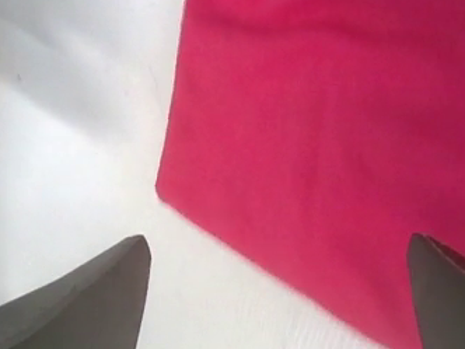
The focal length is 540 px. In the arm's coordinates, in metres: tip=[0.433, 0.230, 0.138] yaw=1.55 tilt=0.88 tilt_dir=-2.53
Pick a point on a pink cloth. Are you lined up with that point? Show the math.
Pink cloth: at (415, 25)
Where the gripper would land if lowered straight down: (430, 169)
Gap right in the image ≈ -0.009 m
Gap up in the image ≈ 0.062 m
Image right, in the arm's axes = (cos(yaw), sin(yaw)) = (cos(1.55), sin(1.55)) = (0.021, 1.000)
Image up, in the arm's axes = (-sin(yaw), cos(yaw)) = (-1.000, 0.021)
Move = gap right × image right + gap up × image up = -0.009 × (0.021, 1.000) + 0.062 × (-1.000, 0.021) = (-0.062, -0.008) m
Target = tip + move = (0.433, 0.230) + (-0.062, -0.008) = (0.371, 0.222) m
Length of the move = √((-0.062)² + (-0.008)²) = 0.063 m
Lined up (within 0.02 m)? 0.063 ≥ 0.02, so no
